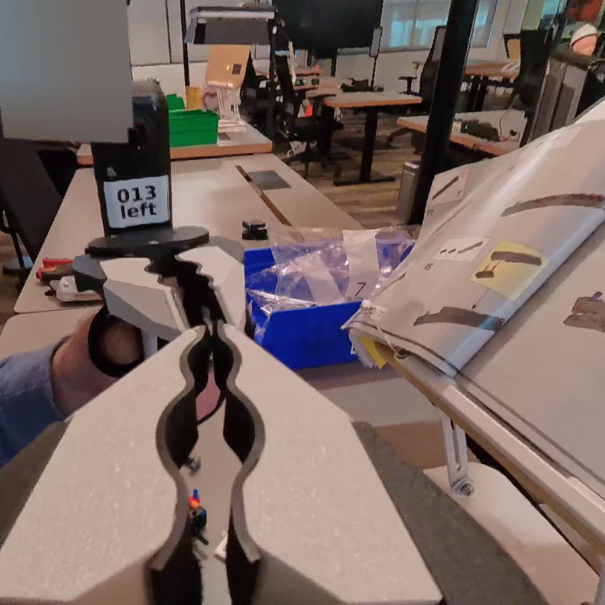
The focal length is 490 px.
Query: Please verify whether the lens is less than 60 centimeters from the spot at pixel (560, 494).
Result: Yes
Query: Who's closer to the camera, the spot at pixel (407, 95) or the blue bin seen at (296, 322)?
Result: blue bin seen at (296, 322)
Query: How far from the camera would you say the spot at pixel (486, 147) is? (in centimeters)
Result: 258
